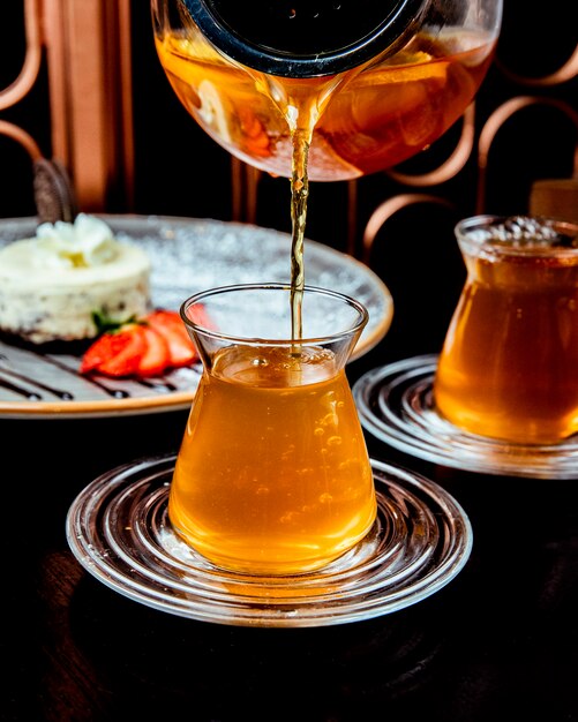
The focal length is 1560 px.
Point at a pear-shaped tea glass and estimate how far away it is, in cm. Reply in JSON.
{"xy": [272, 434], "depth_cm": 42.9}
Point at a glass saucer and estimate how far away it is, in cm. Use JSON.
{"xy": [291, 601], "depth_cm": 41.3}
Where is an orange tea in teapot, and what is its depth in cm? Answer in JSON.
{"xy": [329, 105], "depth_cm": 46.7}
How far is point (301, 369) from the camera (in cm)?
43.6
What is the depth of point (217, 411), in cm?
43.5
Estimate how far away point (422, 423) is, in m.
0.549
